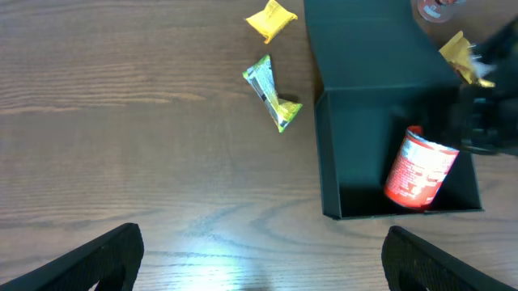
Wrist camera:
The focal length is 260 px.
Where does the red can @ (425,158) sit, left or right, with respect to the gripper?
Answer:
right
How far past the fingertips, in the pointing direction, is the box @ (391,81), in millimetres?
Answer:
307 mm
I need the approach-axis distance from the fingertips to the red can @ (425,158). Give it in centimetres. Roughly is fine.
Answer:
23 cm
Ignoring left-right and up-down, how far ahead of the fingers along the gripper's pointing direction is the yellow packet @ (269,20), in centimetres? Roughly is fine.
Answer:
43 cm
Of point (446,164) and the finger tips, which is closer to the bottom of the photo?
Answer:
the finger tips
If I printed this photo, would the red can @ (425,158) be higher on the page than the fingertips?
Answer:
yes
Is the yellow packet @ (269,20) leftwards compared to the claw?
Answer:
no
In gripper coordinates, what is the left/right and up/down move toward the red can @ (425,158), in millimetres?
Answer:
right 218 mm and down 96 mm
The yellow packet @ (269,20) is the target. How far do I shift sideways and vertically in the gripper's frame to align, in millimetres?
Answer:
right 14 mm and up 67 mm
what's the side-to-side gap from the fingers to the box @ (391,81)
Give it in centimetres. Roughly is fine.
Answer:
right 19 cm
